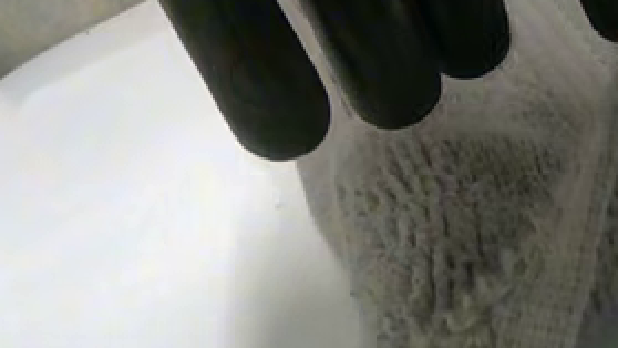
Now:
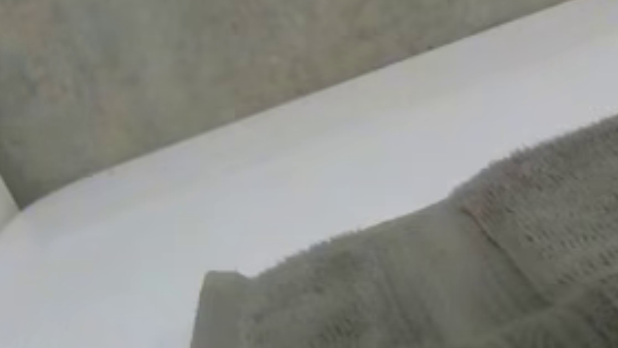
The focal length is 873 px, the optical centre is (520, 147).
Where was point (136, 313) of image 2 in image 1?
[129, 146]
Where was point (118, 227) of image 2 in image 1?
[101, 77]
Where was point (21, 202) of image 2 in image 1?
out of view
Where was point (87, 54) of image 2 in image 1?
out of view
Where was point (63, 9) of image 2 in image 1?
out of view
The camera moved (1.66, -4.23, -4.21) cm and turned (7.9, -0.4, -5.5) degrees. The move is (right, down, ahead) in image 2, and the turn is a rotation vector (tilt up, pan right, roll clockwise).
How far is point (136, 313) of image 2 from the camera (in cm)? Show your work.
Same point in image 1: (129, 146)
Lens distortion: small
Corrected for the turn = (129, 146) rotated by (-7.9, 0.4, 5.5) degrees = (130, 229)
Disparity in y = 229 - 313 = -84 px
Pixels from centre = 229 - 147 = 82 px
Depth = (focal length * move down - pixels from centre * move ahead) / disparity = (873 * (-4.23) - 82 * (-4.21)) / (-84) = (-3692.79 - (-345.22)) / (-84) = -3347.57 / (-84) = 39.9 cm
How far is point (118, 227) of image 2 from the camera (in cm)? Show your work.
Same point in image 1: (101, 77)
Lens distortion: small
Corrected for the turn = (101, 77) rotated by (-7.9, 0.4, 5.5) degrees = (113, 158)
Disparity in y = 158 - 227 = -69 px
Pixels from centre = 158 - 147 = 11 px
Depth = (focal length * move down - pixels from centre * move ahead) / disparity = (873 * (-4.23) - 11 * (-4.21)) / (-69) = (-3692.79 - (-46.31)) / (-69) = -3646.48 / (-69) = 52.8 cm
